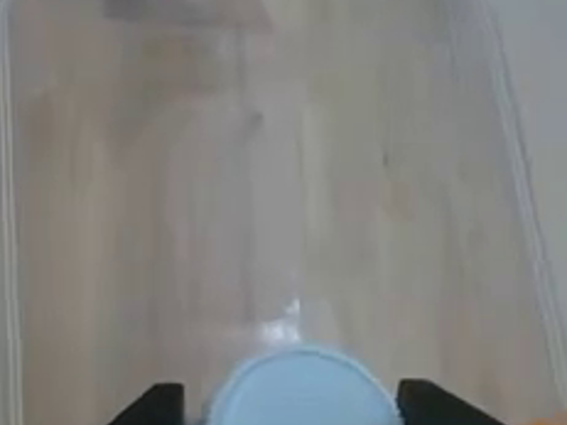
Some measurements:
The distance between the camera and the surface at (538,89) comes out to 8.4 inches.
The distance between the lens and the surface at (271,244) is 7.1 inches.
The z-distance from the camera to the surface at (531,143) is 8.1 inches.
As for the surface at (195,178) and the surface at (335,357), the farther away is the surface at (195,178).
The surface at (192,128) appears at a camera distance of 7.3 inches.
